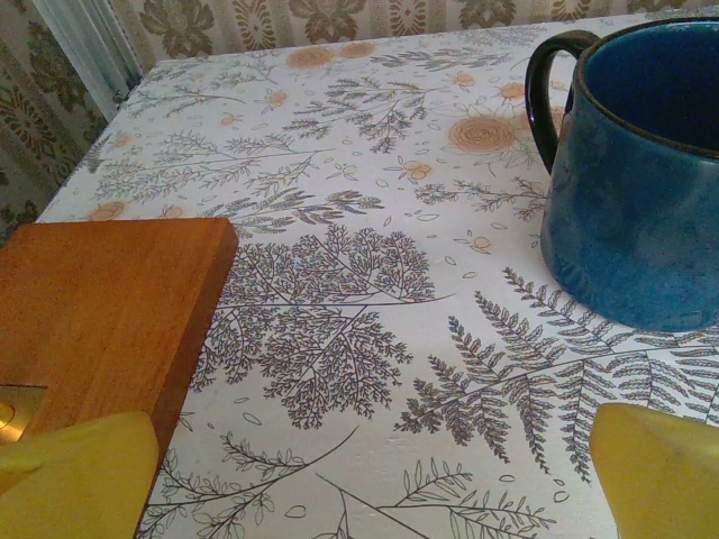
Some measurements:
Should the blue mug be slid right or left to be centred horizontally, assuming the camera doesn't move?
left

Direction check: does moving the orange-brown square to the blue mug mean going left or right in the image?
right

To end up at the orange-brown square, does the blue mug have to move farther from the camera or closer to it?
farther

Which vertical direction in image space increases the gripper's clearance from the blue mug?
down

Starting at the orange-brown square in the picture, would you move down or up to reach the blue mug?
up

